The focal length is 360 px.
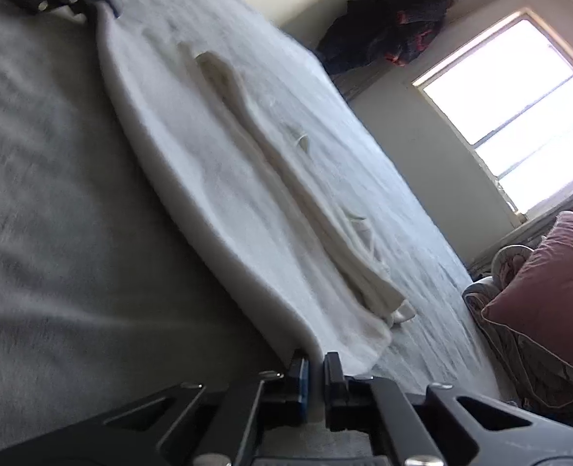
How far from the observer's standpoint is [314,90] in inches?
44.23

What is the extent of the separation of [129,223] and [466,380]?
1.552ft

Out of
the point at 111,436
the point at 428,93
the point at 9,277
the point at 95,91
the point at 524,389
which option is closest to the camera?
the point at 111,436

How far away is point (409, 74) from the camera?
2595mm

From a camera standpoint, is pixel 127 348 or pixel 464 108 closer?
pixel 127 348

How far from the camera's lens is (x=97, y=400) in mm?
105

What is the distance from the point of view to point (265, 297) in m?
0.15

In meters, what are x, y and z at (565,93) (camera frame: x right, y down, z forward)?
(2.137, -1.182, 2.051)

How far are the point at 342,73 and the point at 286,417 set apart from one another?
9.567 ft

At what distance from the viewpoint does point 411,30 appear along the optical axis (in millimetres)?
2281

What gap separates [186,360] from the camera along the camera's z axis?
0.15 meters

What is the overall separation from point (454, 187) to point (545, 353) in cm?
199.2

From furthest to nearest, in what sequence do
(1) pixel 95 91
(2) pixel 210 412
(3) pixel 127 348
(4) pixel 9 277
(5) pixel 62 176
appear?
(1) pixel 95 91
(5) pixel 62 176
(3) pixel 127 348
(4) pixel 9 277
(2) pixel 210 412

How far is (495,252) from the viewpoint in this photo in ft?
6.78

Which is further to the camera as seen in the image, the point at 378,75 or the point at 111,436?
the point at 378,75

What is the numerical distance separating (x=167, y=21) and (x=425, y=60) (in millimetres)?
2705

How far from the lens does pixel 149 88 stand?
0.736 feet

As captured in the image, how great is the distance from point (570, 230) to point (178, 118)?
102.2cm

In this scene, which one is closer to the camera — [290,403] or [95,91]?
[290,403]

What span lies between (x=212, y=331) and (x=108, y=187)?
0.09 meters

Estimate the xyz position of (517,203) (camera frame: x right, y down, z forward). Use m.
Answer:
(1.722, -0.262, 2.313)

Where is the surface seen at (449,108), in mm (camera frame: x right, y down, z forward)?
(1268, -1026, 2559)

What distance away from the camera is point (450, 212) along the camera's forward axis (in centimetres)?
239.6
